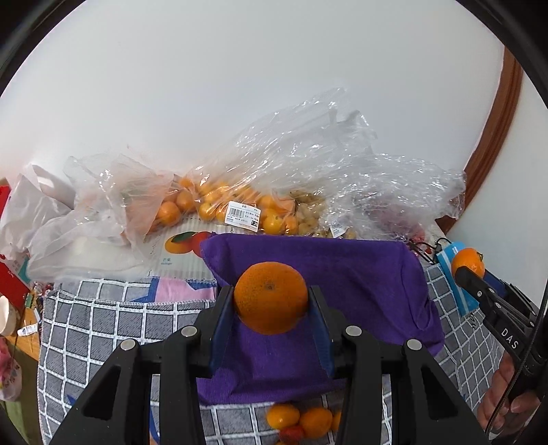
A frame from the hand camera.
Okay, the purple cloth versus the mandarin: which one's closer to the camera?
mandarin
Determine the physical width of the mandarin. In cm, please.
3.8
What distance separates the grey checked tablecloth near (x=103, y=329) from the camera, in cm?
18.8
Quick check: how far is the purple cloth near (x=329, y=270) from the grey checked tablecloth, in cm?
33.5
